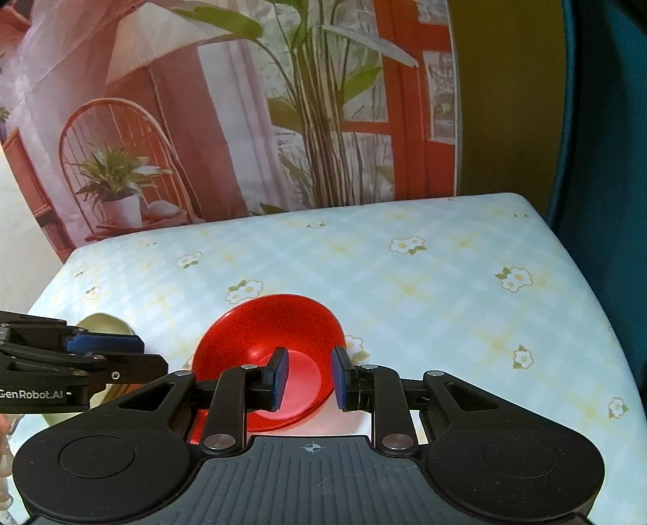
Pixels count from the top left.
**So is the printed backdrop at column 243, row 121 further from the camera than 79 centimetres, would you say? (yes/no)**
no

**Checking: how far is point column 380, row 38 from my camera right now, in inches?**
Maybe 12.5 inches.

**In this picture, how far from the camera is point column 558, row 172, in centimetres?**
It's about 41.1 centimetres away.

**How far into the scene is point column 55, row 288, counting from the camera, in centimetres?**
It's about 48.6 centimetres away.

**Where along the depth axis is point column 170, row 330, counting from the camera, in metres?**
Approximately 0.328 metres.

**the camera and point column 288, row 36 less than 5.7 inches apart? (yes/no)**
no

